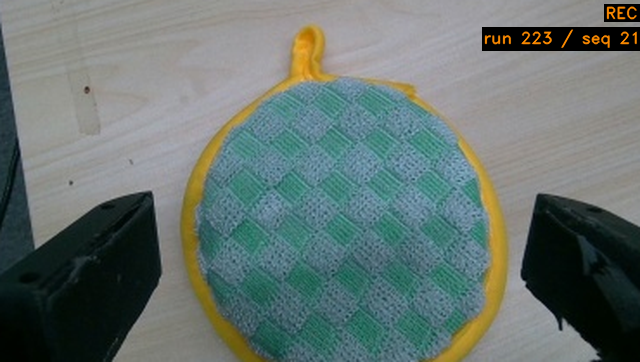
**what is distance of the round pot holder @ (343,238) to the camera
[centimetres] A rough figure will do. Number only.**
13

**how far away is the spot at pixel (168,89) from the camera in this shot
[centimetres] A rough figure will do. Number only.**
17

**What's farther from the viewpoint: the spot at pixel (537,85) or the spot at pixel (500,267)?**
spot at pixel (537,85)

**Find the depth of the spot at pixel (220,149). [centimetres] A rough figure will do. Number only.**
14

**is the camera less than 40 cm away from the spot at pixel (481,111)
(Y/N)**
Y

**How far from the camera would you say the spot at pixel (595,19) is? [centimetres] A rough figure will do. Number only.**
19

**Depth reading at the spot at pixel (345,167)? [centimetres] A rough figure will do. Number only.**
14

